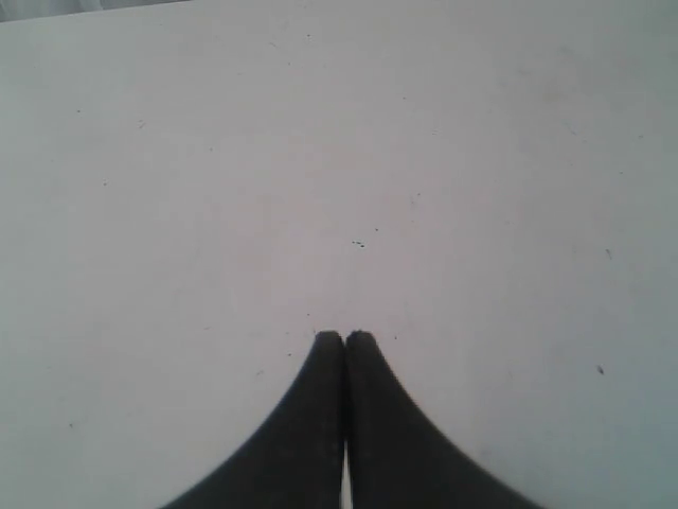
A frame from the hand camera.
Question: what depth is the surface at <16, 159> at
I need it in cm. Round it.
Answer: 40

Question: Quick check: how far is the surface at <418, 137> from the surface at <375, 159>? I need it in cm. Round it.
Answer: 4

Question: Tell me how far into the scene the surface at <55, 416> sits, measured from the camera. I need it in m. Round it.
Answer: 0.24

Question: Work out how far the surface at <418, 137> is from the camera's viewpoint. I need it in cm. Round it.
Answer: 37

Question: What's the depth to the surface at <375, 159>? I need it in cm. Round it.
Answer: 36

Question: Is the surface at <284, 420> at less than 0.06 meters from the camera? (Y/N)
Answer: N

